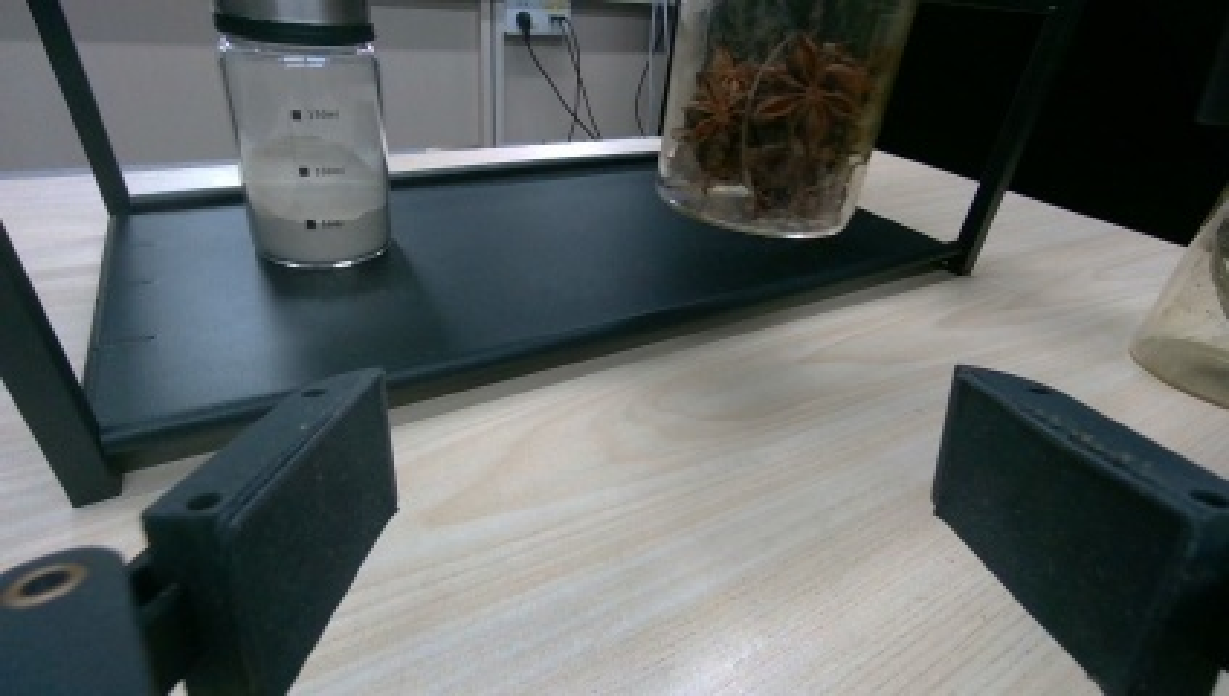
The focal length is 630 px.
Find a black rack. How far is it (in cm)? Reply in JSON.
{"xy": [543, 268], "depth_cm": 28.9}
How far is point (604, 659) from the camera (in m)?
0.138
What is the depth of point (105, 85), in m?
1.232
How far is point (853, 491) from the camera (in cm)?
19.1
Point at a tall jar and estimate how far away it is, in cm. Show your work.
Position in the image: (784, 71)
Edge pixels: (671, 93), (880, 124)
Apparent size = sqrt((880 - 671)^2 + (124 - 93)^2) = 211 px
Real size ≈ 6.3 cm
Depth = focal length * real size / apparent size = 630 * 6.3 / 211 = 18.8 cm
